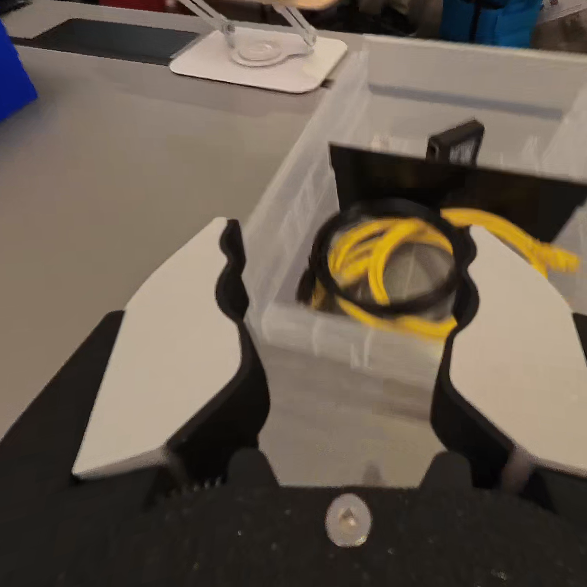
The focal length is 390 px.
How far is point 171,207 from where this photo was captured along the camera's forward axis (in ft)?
1.261

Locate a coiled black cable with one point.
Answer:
[326, 271]

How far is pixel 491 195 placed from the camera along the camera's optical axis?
0.881ft

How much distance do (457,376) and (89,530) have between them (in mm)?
60

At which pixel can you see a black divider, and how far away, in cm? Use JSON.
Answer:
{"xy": [465, 187], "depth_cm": 27.2}

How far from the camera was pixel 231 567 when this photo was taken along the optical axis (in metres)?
0.050

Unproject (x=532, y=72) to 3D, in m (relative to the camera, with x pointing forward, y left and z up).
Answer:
(0.298, -0.216, 0.201)

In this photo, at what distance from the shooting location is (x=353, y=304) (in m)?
0.255

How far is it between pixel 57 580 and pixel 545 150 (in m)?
0.438

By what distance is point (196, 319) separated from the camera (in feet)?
0.294

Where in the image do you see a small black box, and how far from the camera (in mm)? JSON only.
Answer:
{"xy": [455, 142], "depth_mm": 309}

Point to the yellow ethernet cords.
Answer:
[376,269]

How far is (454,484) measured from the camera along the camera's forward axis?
5.6cm

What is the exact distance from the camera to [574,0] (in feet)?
4.976

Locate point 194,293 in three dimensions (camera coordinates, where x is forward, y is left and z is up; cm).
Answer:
(9.7, 2.2, 0.1)

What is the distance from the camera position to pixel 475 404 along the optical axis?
0.216ft

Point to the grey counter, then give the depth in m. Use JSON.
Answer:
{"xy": [142, 192], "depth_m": 0.402}
